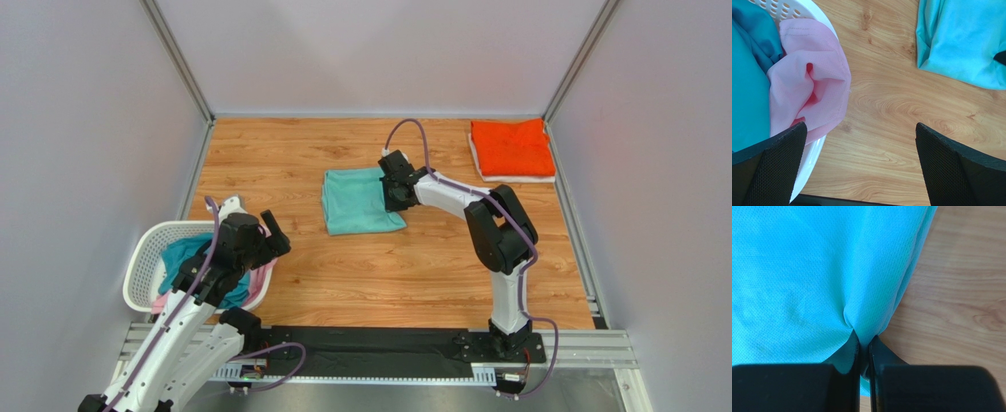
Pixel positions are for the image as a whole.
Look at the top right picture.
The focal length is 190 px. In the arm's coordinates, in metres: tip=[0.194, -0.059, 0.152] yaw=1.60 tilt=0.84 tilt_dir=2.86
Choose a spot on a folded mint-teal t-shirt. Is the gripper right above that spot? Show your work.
Folded mint-teal t-shirt: at (974, 35)
Going straight down, the gripper lands at: (845, 116)
Offset right in the picture ≈ 0.241 m
Offset up in the picture ≈ 0.122 m
Picture right, in the arm's axes = (cos(yaw), sin(yaw)) = (cos(1.60), sin(1.60)) = (-0.029, 1.000)
Picture up, in the arm's axes = (-sin(yaw), cos(yaw)) = (-1.000, -0.029)
Move = offset right × picture right + offset up × picture up = 0.241 × (-0.029, 1.000) + 0.122 × (-1.000, -0.029) = (-0.129, 0.237) m
New position = tip + move = (0.194, -0.059) + (-0.129, 0.237) = (0.065, 0.178) m
Length of the move = √((-0.129)² + 0.237²) = 0.270 m
Lined up (within 0.02 m)? 0.270 ≥ 0.02, so no
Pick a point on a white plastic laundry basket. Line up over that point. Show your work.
White plastic laundry basket: at (808, 160)
Going straight down, the gripper lands at: (845, 116)
Offset right in the picture ≈ -0.037 m
Offset up in the picture ≈ -0.046 m
Picture right, in the arm's axes = (cos(yaw), sin(yaw)) = (cos(1.60), sin(1.60)) = (-0.029, 1.000)
Picture up, in the arm's axes = (-sin(yaw), cos(yaw)) = (-1.000, -0.029)
Move = offset right × picture right + offset up × picture up = -0.037 × (-0.029, 1.000) + (-0.046) × (-1.000, -0.029) = (0.047, -0.036) m
New position = tip + move = (0.194, -0.059) + (0.047, -0.036) = (0.241, -0.095) m
Length of the move = √(0.047² + (-0.036)²) = 0.059 m
Lined up already (within 0.02 m)? 0.059 ≥ 0.02, so no
